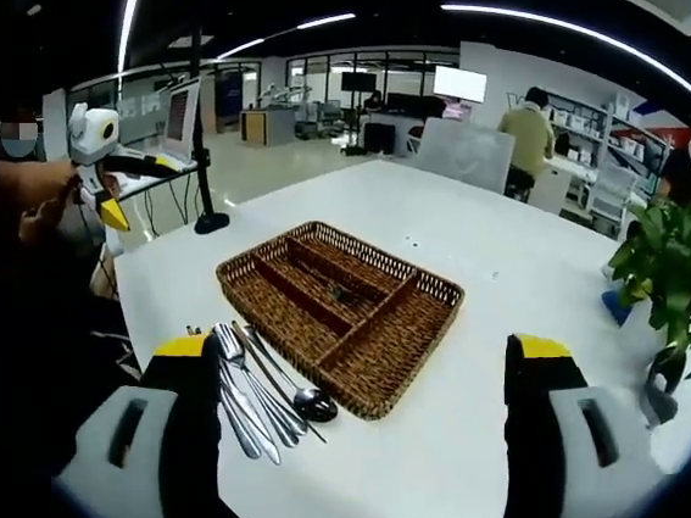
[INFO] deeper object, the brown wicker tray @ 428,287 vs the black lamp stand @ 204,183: the black lamp stand
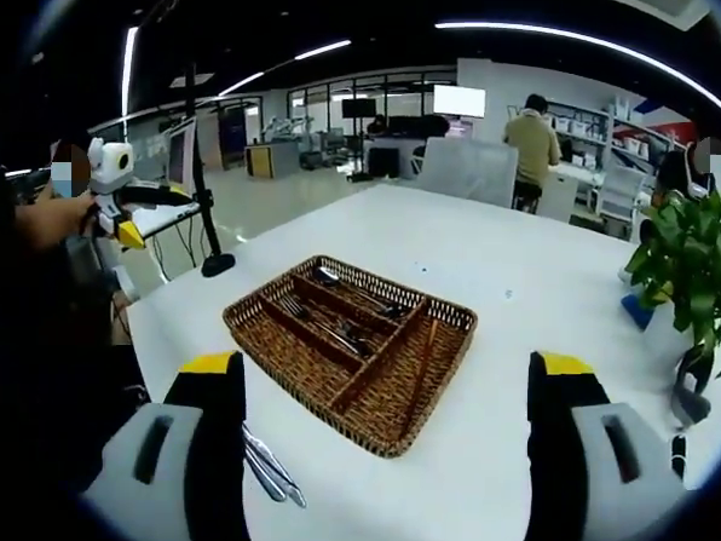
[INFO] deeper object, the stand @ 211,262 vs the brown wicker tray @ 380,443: the stand
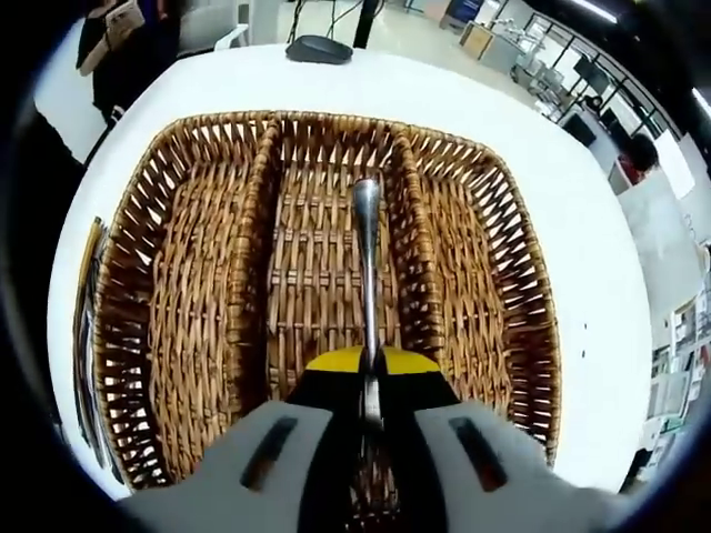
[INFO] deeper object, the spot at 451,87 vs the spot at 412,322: the spot at 451,87
